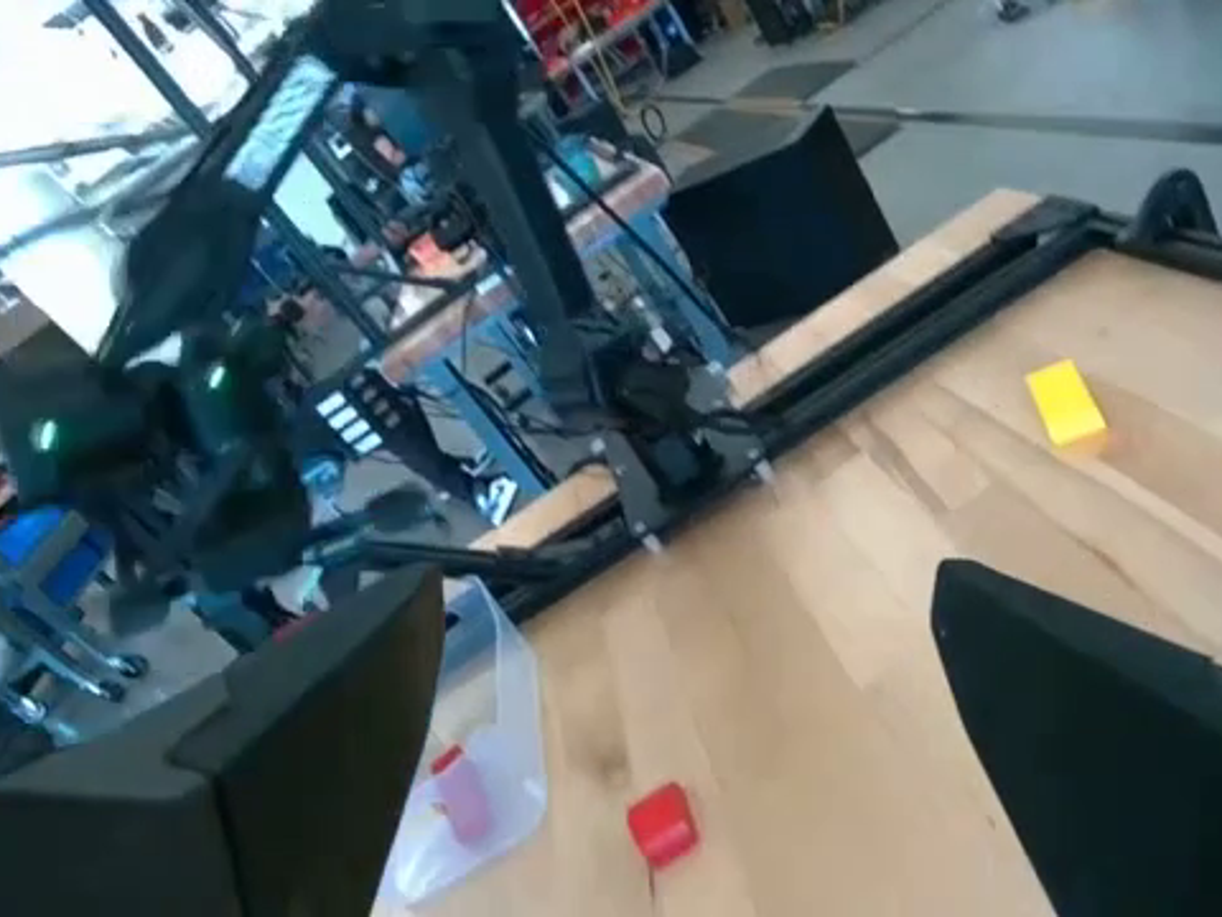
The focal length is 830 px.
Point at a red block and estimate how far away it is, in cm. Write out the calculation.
Position in the image: (660, 816)
Endpoints: (649, 795), (678, 854)
Size in the image = √((678 − 649)² + (854 − 795)²) = 66 px
True size ≈ 3.3 cm
Depth = focal length × true size / size in the image = 830 × 3.3 / 66 = 41.5 cm
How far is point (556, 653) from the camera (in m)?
0.636
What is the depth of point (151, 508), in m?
0.461
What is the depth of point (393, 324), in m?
2.024
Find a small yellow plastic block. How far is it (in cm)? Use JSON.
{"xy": [1067, 406], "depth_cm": 50.0}
